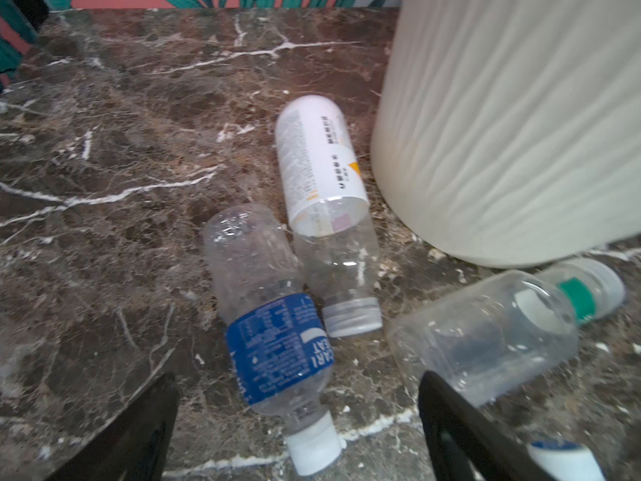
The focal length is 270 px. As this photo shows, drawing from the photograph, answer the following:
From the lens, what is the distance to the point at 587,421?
219mm

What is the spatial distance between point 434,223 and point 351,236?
0.267 feet

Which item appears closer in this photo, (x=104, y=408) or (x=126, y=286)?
(x=104, y=408)

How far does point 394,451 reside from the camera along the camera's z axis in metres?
0.199

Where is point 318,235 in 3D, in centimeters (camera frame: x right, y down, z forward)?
(-0.2, -0.4, 19.8)

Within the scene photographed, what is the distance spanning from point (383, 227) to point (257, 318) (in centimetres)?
15.4

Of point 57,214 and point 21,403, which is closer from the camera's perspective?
point 21,403

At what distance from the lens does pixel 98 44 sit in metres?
0.338

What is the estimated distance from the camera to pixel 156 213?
25.1 centimetres

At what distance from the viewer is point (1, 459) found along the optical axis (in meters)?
0.171

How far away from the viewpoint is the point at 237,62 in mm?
341

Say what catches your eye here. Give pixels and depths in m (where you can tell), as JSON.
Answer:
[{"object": "clear blue-labelled plastic bottle", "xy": [276, 346]}, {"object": "white-and-yellow-labelled bottle", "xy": [324, 174], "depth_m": 0.201}, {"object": "green-banded bottle", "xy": [492, 329], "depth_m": 0.182}]

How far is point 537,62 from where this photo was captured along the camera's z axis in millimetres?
118

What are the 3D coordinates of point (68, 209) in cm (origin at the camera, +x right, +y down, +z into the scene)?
(-25.0, -2.9, 24.5)

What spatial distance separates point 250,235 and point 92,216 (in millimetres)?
184

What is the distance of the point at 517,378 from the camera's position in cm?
17.5

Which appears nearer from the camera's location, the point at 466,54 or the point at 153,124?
the point at 466,54

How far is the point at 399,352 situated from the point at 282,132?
0.191 m
